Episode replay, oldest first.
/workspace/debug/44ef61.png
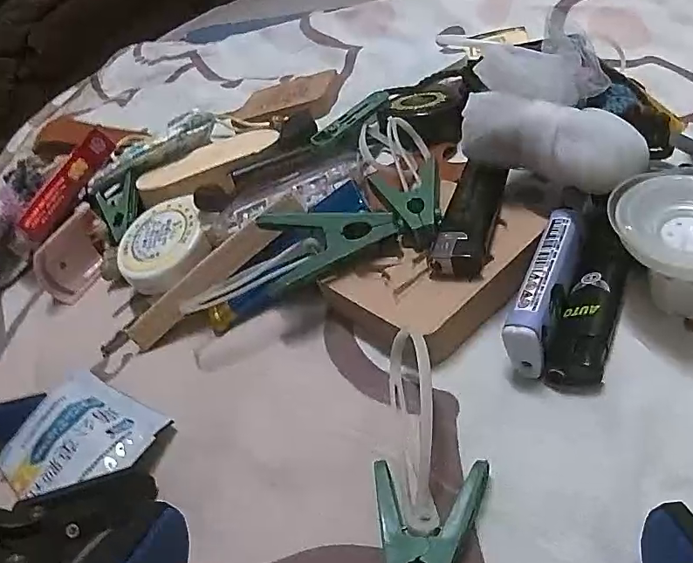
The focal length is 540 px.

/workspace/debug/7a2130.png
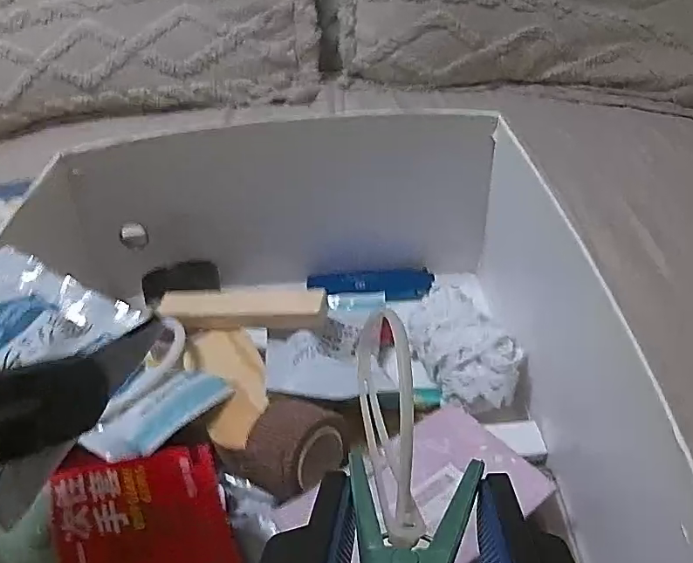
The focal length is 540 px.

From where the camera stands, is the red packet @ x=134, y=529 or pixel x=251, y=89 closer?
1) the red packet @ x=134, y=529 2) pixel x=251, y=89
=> 1
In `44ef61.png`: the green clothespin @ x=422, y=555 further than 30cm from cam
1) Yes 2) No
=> 2
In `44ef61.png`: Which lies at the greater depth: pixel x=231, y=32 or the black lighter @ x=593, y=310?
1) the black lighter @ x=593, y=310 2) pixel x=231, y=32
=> 2
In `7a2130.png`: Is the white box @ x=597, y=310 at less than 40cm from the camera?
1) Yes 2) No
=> 1
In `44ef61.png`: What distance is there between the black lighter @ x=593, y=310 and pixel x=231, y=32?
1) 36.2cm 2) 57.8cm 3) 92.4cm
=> 2
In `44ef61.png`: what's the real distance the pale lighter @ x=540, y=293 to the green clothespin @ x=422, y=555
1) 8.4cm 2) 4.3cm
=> 1
